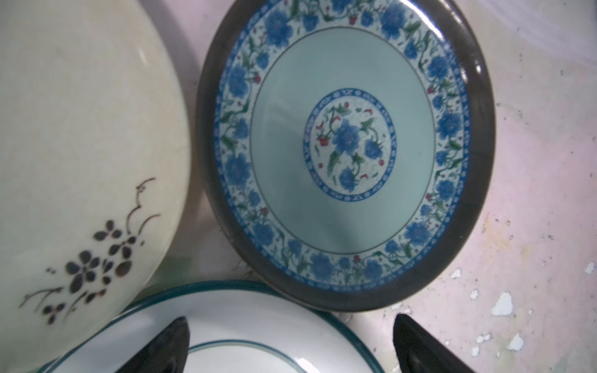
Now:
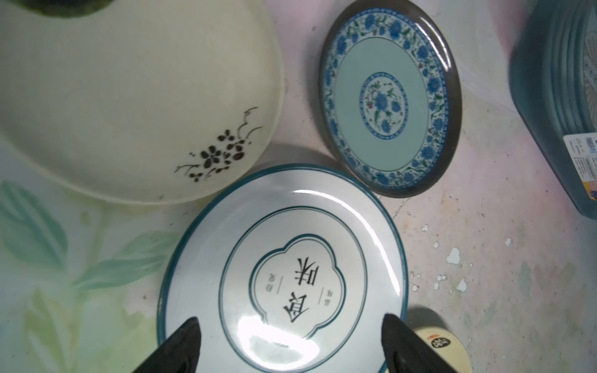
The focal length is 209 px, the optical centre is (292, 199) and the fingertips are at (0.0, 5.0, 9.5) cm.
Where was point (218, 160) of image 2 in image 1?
[94, 276]
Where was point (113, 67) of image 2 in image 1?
out of view
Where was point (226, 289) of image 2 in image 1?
out of view
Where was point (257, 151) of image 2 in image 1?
[153, 256]
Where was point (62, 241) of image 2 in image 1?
out of view
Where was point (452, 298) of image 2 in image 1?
[501, 362]
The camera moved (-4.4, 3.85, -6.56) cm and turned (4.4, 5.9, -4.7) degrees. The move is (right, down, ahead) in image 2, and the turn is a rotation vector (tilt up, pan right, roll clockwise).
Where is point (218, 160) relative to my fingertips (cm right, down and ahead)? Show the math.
Same point in image 1: (94, 276)
Lens distortion: small
Without the rotation = (94, 276) rotated by (-4.4, -5.9, 4.7) degrees = (33, 285)
Disparity in x = 33 − 218 = -185 px
Pixels from centre = 33 − 292 = -259 px
Depth = (focal length × move right − pixels from centre × move ahead) ÷ disparity = (209 × (-4.4) − (-259) × (-6.56)) ÷ (-185) = (-919.6 − 1699.04) ÷ (-185) = -2618.64 ÷ (-185) = 14.2 cm
Right of the camera ≈ -5.0 cm
Down from the camera ≈ -2.5 cm
From the fingertips = (right, down, depth) − fingertips = (-5.0, -2.5, 14.2) − (0.0, 5.0, 9.5) = (-5.0, -7.5, 4.7) cm
Between the fingers? no
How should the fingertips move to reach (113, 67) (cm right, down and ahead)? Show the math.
Same point in image 1: out of view, so can't triangulate
Depth ≈ 11.5 cm
Right of the camera ≈ -9.8 cm
Down from the camera ≈ -6.8 cm
From the fingertips = (right, down, depth) − fingertips = (-9.8, -6.8, 11.5) − (0.0, 5.0, 9.5) = (-9.8, -11.8, 2.0) cm
Between the fingers? no
